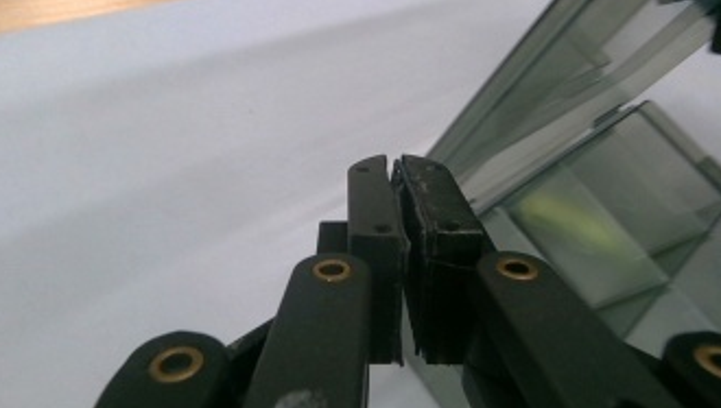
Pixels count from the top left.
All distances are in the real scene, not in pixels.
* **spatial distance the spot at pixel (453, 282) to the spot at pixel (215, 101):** 17 centimetres
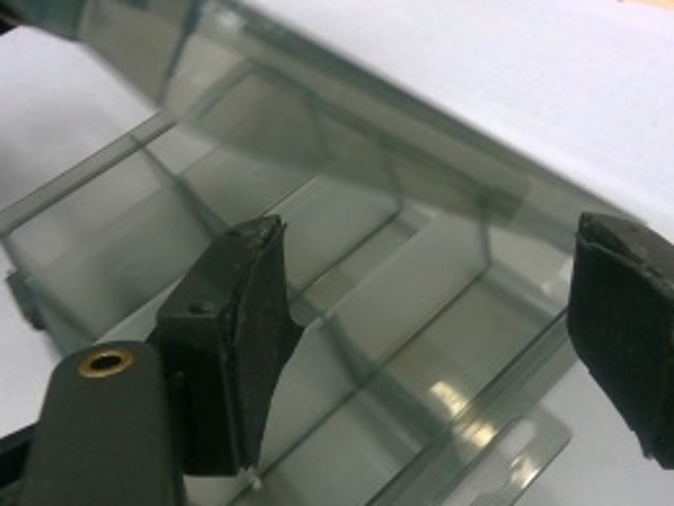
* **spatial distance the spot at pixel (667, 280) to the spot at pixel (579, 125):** 18 centimetres
